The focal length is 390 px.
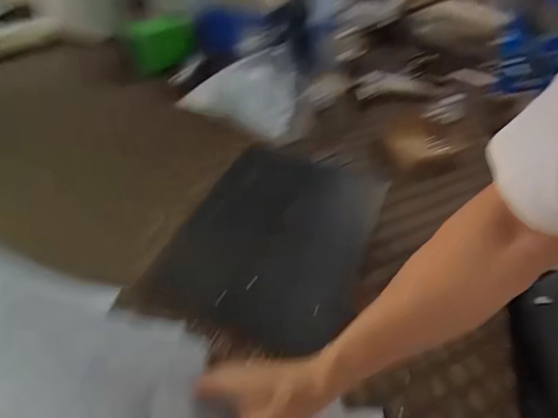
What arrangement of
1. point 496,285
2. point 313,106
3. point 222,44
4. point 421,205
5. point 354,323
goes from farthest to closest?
point 222,44
point 313,106
point 421,205
point 354,323
point 496,285

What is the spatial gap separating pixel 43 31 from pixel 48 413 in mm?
1098

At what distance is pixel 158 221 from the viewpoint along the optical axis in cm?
90.9

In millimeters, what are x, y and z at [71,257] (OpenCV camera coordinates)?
(-503, 117, 941)

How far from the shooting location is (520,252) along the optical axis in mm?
332

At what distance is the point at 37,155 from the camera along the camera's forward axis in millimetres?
769

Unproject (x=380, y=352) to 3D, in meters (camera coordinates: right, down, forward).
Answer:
(0.093, 0.131, 0.355)

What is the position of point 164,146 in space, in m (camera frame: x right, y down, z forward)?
(-0.236, -0.129, 0.799)

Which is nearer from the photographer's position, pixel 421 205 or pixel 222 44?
pixel 421 205

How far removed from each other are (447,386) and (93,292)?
0.474 metres

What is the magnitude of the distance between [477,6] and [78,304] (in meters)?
1.437

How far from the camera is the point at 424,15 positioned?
4.016ft

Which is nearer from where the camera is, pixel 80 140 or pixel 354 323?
pixel 354 323

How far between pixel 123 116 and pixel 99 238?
0.318m

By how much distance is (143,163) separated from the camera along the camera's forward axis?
78.8 centimetres

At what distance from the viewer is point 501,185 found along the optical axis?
0.321 metres

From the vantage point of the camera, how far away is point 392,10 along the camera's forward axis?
1315 millimetres

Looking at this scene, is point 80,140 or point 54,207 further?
point 54,207

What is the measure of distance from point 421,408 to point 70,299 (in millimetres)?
451

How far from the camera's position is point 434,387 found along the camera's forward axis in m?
0.486

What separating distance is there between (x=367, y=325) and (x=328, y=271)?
9.44 inches

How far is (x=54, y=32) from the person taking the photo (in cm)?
108.0

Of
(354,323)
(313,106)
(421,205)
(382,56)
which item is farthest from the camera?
(382,56)
